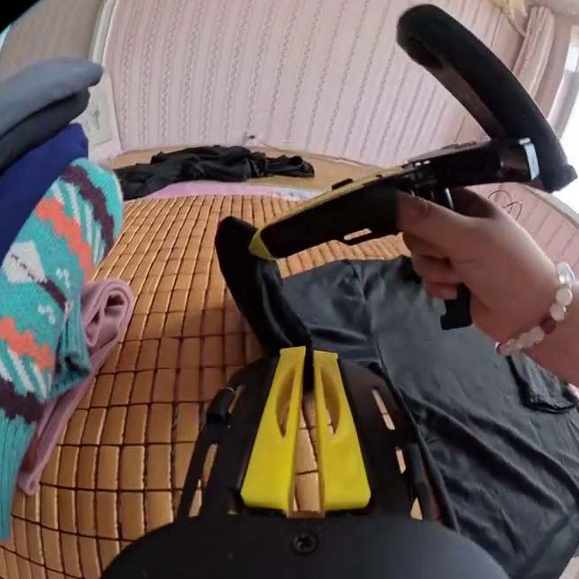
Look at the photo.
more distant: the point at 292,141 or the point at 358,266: The point at 292,141
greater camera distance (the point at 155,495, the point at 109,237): The point at 109,237
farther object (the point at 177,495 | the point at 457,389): The point at 457,389
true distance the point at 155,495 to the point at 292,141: 1643mm
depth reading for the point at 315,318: 302mm
